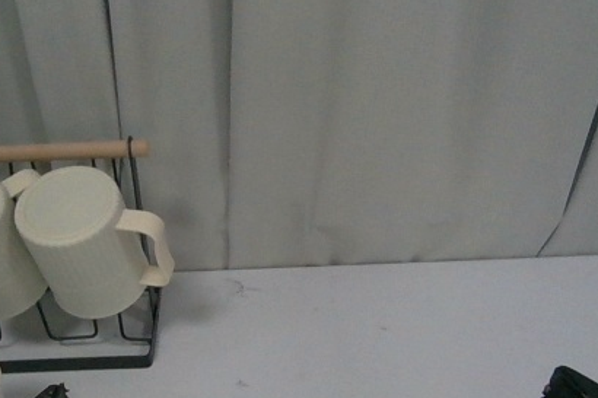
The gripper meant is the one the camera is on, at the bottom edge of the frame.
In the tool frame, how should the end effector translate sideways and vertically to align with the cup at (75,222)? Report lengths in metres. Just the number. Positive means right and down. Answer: (-0.118, 0.107)
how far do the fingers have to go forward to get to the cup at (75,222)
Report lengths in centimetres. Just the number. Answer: 27.7
